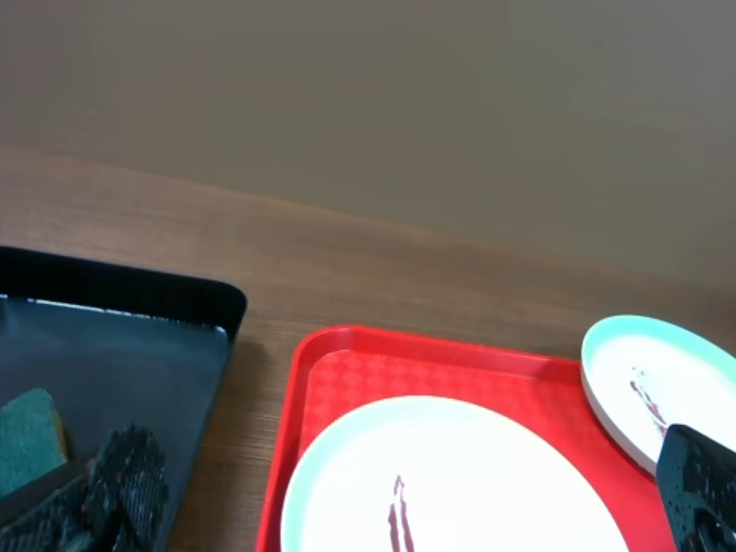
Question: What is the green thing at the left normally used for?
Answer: Scrubbing and cleaning, if it's a sponge

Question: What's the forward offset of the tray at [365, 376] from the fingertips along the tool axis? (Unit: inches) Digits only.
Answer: 9.0

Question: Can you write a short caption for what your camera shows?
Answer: Pale-rimmed white plates with purple marks sit by a red tray and a dark tray on a wooden table.

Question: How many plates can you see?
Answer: Two

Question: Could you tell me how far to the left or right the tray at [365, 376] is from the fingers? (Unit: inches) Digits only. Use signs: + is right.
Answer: -1.3

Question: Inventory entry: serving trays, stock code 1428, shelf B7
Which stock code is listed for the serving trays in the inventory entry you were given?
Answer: 1428

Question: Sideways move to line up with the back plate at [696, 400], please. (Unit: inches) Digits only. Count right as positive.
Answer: 9.7

